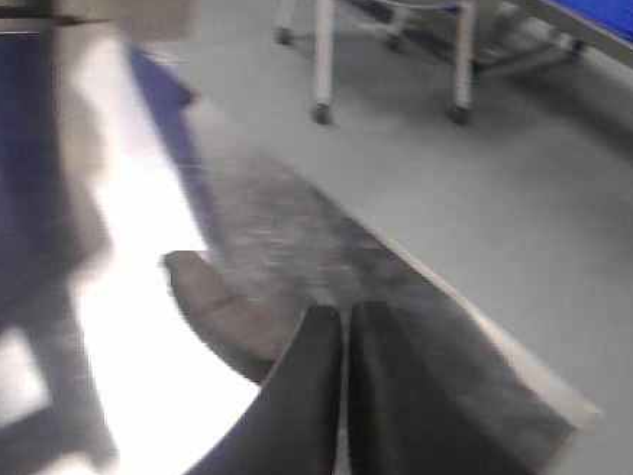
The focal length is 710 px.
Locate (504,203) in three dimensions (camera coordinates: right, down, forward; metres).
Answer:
(0.548, -0.099, 2.063)

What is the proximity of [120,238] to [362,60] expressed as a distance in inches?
89.11

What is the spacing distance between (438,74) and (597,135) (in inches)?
24.11

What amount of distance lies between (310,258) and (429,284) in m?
0.081

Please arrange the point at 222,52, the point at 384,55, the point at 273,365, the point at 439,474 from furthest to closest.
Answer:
the point at 384,55 → the point at 222,52 → the point at 273,365 → the point at 439,474

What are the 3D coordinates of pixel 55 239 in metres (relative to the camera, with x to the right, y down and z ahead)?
(-0.158, 0.001, 0.445)

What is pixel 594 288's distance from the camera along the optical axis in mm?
1845

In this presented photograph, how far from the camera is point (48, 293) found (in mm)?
413

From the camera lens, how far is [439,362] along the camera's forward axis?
433 millimetres

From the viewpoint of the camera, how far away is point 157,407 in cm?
37.0

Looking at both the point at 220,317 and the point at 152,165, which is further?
the point at 152,165

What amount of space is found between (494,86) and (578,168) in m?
0.518

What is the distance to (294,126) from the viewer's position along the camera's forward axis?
2.168 metres

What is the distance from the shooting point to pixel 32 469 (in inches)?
13.31

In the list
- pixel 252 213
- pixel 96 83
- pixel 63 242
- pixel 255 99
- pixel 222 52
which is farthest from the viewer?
pixel 222 52

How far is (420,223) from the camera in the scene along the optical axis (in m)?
1.913

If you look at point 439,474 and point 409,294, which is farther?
point 409,294

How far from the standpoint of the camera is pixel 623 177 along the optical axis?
2.317 meters

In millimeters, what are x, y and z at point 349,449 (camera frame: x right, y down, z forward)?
(5, 31, 108)

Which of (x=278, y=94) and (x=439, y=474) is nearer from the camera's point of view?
(x=439, y=474)

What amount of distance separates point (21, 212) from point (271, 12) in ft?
8.077

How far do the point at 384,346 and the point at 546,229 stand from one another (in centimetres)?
201.2

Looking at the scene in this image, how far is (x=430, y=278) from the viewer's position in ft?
1.585
